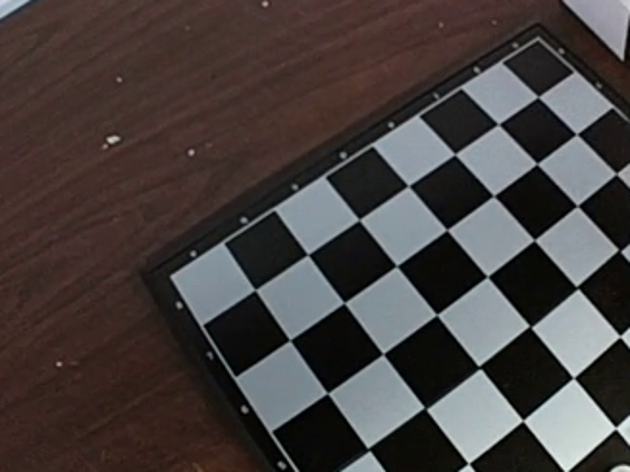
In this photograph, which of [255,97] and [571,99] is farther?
[255,97]

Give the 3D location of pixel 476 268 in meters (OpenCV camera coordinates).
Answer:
(0.079, 0.016, 0.309)

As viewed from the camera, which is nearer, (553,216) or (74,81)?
(553,216)

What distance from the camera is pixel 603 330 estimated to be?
0.288 metres

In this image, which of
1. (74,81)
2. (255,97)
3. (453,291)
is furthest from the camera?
(74,81)

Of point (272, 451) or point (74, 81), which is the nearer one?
point (272, 451)

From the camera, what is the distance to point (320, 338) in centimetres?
30.6

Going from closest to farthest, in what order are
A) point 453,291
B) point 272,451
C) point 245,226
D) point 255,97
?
point 272,451 < point 453,291 < point 245,226 < point 255,97

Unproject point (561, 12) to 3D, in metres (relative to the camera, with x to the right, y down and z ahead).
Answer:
(0.164, -0.147, 0.390)

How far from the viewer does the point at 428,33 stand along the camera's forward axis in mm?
394

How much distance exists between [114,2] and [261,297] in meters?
0.267

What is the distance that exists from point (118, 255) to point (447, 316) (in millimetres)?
184

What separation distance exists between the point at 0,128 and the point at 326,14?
236mm

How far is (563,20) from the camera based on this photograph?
0.387 meters

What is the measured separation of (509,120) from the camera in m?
0.342

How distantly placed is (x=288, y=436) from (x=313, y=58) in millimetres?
230

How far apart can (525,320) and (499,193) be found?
0.069 metres

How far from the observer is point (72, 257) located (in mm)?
359

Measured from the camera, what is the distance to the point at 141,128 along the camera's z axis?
39.1 cm

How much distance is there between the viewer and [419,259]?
1.034 feet

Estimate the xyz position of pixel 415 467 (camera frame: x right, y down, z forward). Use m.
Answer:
(0.044, 0.103, 0.275)

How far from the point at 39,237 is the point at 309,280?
0.171 meters

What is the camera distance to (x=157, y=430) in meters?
0.312
